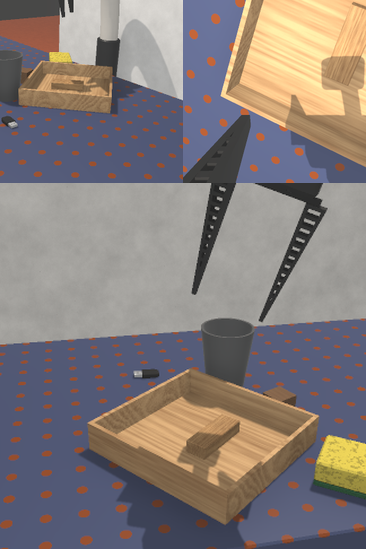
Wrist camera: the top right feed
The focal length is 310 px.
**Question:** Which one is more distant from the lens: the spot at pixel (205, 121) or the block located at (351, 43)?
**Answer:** spot at pixel (205, 121)

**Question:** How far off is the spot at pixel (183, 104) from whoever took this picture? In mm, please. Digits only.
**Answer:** 409

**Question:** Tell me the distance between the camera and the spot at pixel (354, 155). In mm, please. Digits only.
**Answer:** 312

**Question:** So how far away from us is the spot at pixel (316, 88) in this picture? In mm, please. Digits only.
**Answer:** 331

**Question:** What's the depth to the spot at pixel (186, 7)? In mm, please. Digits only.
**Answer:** 352

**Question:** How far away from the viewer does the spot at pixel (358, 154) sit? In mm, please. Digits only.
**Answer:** 316

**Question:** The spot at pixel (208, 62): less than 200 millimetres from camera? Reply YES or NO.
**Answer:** NO

